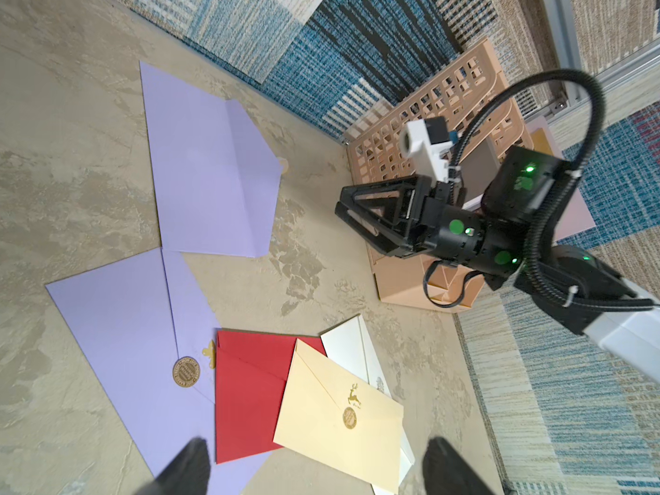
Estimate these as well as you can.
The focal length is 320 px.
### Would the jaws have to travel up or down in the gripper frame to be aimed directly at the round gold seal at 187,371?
down

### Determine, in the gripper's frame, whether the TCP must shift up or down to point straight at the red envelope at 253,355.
down

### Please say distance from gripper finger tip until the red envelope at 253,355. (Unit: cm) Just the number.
24.8

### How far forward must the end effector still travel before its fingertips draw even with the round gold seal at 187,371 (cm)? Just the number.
15.3

